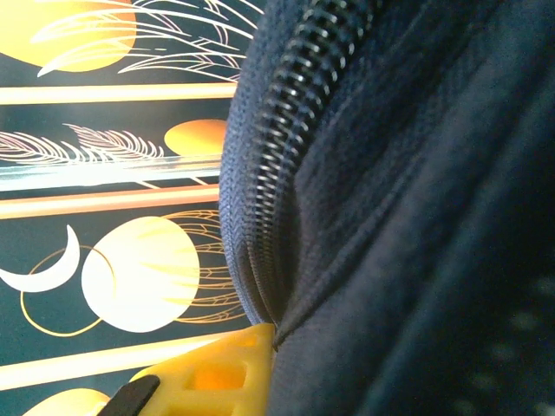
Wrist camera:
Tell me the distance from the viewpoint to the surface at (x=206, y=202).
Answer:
82.9 centimeters
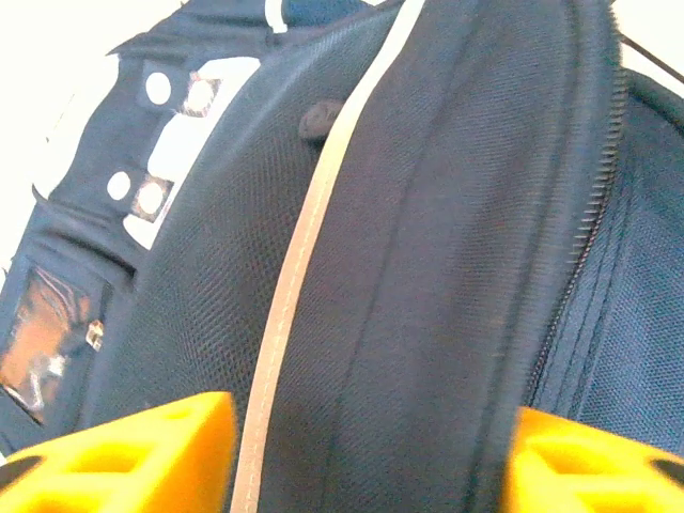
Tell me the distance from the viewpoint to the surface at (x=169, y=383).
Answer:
14.0 centimeters
